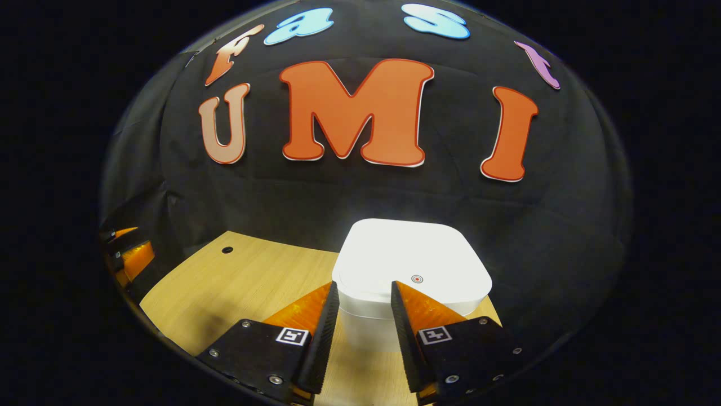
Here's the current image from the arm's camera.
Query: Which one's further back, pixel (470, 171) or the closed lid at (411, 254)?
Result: Pixel (470, 171).
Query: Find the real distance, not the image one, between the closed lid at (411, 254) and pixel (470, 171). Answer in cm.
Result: 29.6 cm.
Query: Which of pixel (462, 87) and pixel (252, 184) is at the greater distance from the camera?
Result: Pixel (252, 184).
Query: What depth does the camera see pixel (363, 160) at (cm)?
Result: 39.9 cm.
